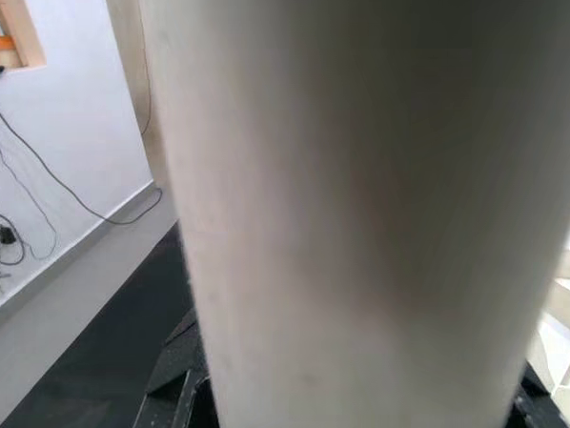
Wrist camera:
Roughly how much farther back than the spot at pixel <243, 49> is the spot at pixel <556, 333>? Roughly 23.8 cm.
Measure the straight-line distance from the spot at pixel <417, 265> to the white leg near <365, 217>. It's about 0.9 cm.
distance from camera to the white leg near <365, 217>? 4.9 cm or so.
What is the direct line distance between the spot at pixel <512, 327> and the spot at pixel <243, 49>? That's roughly 5.3 cm.
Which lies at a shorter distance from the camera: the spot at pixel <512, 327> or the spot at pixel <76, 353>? The spot at pixel <512, 327> is the nearer one.
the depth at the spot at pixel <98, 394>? Roughly 28.6 cm.
